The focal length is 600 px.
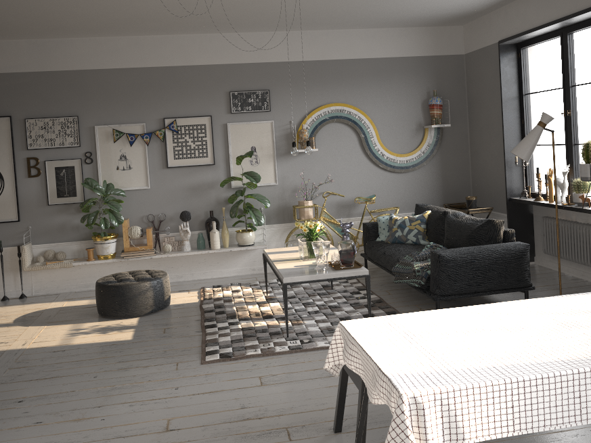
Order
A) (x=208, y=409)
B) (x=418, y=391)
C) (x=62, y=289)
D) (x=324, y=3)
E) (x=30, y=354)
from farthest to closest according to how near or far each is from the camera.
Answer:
(x=62, y=289), (x=324, y=3), (x=30, y=354), (x=208, y=409), (x=418, y=391)

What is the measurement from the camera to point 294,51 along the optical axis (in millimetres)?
7347

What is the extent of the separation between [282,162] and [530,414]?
5.76 m

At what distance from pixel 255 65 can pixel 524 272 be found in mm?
4005

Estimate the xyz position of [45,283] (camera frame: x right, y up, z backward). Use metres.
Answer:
(-2.96, -0.73, -7.18)

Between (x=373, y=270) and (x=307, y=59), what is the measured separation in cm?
275

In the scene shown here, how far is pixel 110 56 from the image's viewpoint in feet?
23.0

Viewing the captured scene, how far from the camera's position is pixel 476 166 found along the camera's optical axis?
7736 millimetres

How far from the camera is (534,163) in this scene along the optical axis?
7007 mm

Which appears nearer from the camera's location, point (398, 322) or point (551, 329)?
point (551, 329)

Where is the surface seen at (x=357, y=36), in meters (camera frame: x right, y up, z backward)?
(0.79, 2.35, -7.46)

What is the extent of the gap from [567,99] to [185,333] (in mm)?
4390

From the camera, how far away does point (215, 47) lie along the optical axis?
283 inches

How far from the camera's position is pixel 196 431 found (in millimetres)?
3478

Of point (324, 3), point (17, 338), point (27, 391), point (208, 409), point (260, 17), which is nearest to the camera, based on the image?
point (208, 409)

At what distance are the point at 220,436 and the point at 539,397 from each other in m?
1.97

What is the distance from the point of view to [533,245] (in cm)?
709

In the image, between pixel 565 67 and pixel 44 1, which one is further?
pixel 565 67

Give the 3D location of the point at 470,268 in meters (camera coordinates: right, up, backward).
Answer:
(1.47, -0.39, -5.08)

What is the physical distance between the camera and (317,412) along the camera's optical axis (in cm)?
361

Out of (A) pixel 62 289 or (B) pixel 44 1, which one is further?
(A) pixel 62 289

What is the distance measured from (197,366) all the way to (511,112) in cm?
463

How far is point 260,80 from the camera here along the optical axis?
7319mm
